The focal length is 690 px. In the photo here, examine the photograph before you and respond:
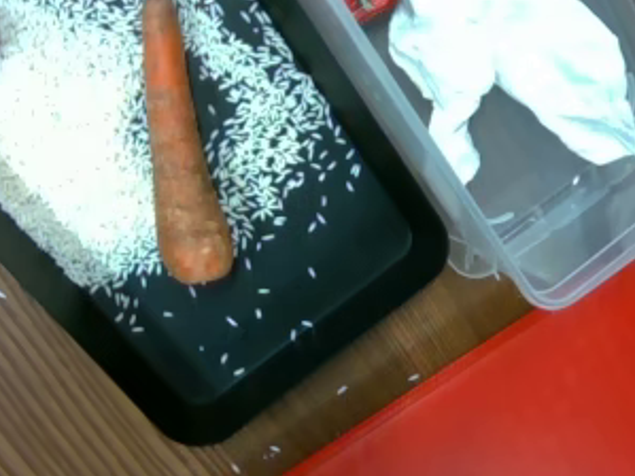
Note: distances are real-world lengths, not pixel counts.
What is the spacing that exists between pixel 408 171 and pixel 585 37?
12.3 cm

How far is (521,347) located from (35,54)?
0.32m

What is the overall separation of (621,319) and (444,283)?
13.5 cm

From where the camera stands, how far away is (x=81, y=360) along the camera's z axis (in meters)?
0.40

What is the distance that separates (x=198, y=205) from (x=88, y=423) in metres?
0.14

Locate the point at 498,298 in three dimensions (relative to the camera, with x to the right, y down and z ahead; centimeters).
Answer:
(11.7, 3.9, 43.5)

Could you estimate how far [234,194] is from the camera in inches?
15.67

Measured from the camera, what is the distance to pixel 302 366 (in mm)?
411

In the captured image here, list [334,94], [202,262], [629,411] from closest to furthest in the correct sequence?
[202,262], [334,94], [629,411]

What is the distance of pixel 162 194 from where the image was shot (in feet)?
1.21

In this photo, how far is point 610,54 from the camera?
36.3cm

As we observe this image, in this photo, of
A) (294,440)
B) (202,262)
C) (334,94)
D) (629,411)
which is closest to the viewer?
(202,262)

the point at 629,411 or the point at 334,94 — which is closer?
the point at 334,94

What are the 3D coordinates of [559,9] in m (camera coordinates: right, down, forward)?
(0.130, -0.123, 0.361)

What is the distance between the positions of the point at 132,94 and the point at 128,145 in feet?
0.09

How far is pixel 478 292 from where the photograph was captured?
1.417ft

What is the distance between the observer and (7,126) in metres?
0.38

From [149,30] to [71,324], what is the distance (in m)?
0.15

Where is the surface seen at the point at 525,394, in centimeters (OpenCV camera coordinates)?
(14.0, 10.6, 44.6)

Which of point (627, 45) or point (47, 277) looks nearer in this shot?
point (47, 277)

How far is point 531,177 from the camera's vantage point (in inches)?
16.52

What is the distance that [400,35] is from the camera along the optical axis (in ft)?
1.24

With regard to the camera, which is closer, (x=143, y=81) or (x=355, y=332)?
(x=143, y=81)
